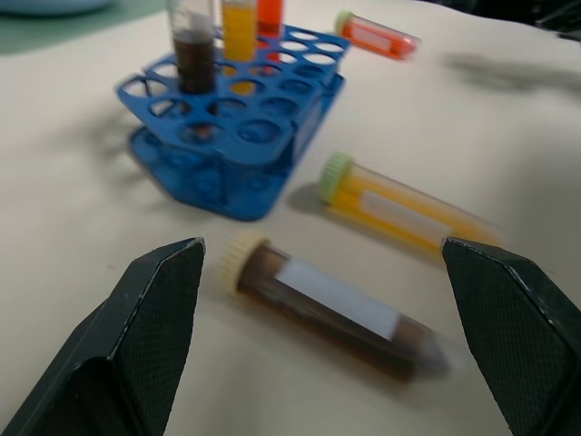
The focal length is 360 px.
Q: Work out how far the spot at pixel x=289, y=302 is from the camera's viewpoint. Give it in cm. No need to be exact. Leave out the unit.
A: 16
Q: How far away does the spot at pixel x=240, y=138 sit from the point where this was shot, in cm? No need to be exact. Leave out the unit.
A: 22
Q: Tell me the distance between the camera and the spot at pixel x=513, y=360. Give it in cm. No need to be exact. Leave out the unit.
A: 7
Q: Not the pixel distance, the real one: how far is the spot at pixel x=309, y=228 from the spot at pixel x=484, y=308, in cm? No need to be exact. Leave out the unit.
A: 15
Q: Find out if the spot at pixel x=484, y=308 is farther than 3.3 centimeters from the camera
Answer yes or no.
A: yes
Q: Is the spot at pixel x=536, y=282 at a shallower depth than the spot at pixel x=309, y=228? Answer yes or no.
A: yes
Q: What's the camera's distance to the spot at pixel x=475, y=323, in cm? No need to be exact. Leave out the unit.
A: 9
